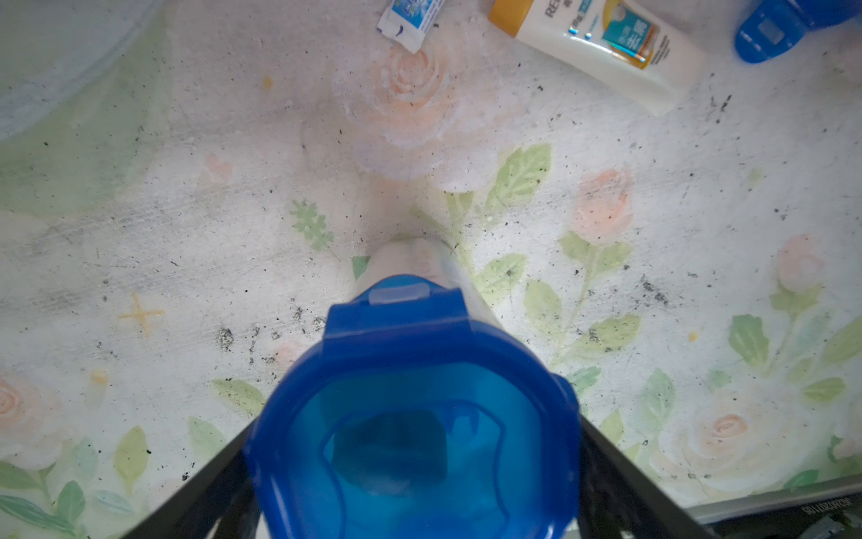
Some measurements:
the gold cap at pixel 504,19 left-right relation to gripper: right
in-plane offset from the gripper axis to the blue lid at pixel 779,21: 21.2 centimeters right, 12.6 centimeters up
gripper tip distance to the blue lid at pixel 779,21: 29.2 centimeters
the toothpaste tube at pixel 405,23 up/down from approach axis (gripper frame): 12.4 centimeters up
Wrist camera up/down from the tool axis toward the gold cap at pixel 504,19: up
